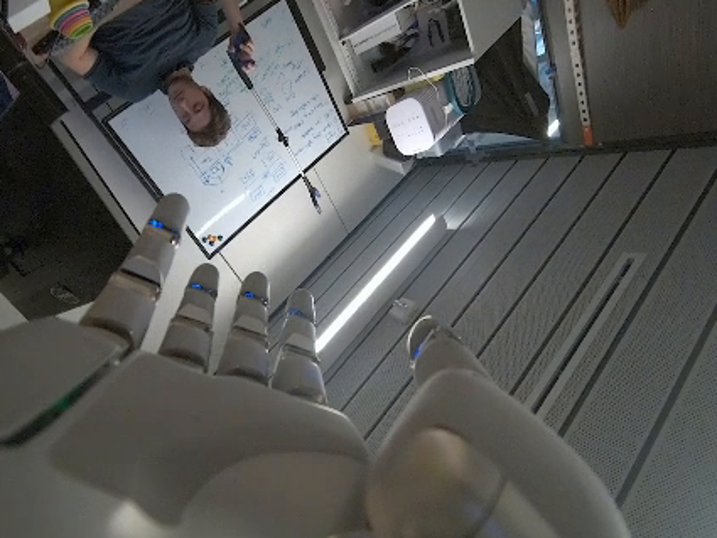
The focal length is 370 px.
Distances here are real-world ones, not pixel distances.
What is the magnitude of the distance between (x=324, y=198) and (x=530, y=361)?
1715mm

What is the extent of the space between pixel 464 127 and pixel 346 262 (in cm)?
114.2

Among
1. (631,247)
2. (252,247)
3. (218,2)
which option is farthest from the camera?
(252,247)

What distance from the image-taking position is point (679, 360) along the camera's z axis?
1.323m

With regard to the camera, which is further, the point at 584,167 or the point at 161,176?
the point at 584,167

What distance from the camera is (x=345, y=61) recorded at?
7.971 ft

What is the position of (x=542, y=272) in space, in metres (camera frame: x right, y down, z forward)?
(0.836, 0.021, 1.841)

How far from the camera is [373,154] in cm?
288.7

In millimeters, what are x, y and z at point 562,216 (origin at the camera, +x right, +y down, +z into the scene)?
(1015, -238, 2040)

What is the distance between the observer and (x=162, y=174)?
182.9 centimetres

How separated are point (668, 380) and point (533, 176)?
1.393 meters

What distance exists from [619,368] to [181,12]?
1.970 meters

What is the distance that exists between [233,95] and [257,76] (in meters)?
0.173

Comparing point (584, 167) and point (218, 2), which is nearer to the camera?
point (218, 2)

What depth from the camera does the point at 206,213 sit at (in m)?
1.998

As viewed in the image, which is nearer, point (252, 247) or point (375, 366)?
point (375, 366)

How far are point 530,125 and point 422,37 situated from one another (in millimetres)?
792

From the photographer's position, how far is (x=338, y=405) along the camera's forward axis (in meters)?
1.788

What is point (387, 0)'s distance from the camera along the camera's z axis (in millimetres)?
2267

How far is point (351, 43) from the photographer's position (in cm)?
239.0

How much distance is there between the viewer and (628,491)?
1121mm

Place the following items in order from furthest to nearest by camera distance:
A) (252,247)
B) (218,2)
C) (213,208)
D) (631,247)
1. (252,247)
2. (213,208)
3. (631,247)
4. (218,2)

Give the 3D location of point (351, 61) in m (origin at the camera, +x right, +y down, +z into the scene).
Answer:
(-0.062, -1.211, 2.452)
